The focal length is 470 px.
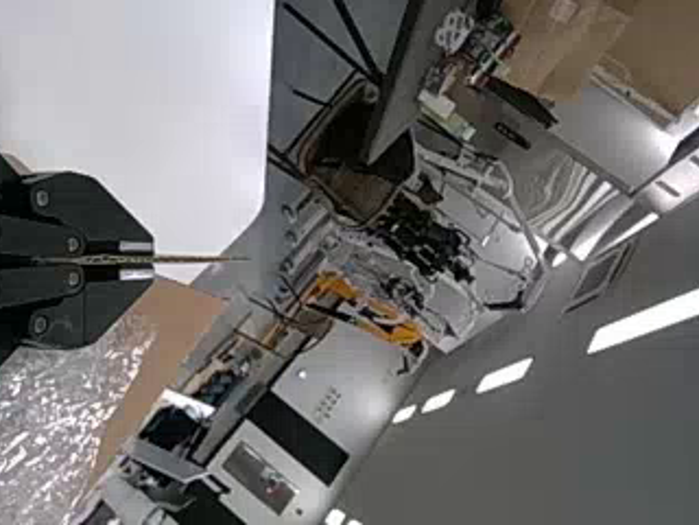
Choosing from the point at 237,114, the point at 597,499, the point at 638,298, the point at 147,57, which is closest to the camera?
the point at 147,57

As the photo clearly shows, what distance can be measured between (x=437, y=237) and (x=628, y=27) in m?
1.663

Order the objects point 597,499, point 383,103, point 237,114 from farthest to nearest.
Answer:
point 597,499
point 383,103
point 237,114

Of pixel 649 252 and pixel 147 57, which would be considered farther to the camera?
pixel 649 252

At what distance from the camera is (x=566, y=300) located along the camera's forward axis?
218.92 inches

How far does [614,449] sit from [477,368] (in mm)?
4039

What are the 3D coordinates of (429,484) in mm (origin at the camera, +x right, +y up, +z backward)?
(939, -2619, -5575)

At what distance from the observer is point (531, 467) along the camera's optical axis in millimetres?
3816

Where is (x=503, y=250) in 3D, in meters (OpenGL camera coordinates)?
(2.060, 0.163, -6.353)

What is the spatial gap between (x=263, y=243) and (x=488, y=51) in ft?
8.461

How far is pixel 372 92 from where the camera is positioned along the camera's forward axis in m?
2.037

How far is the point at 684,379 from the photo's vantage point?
2.871 meters

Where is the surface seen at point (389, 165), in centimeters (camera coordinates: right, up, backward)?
(16.5, 40.1, -194.5)

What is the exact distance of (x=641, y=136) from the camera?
4.528 meters

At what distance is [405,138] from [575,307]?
13.314ft

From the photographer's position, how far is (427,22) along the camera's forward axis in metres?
1.029

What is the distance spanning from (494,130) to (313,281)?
2935 mm

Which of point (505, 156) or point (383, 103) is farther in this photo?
point (505, 156)

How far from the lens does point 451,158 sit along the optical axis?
3447 mm

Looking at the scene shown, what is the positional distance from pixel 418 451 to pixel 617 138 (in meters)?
4.832

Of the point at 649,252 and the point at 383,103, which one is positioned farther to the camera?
the point at 649,252

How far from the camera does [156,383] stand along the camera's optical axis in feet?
1.105

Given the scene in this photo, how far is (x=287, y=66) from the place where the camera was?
2249 millimetres
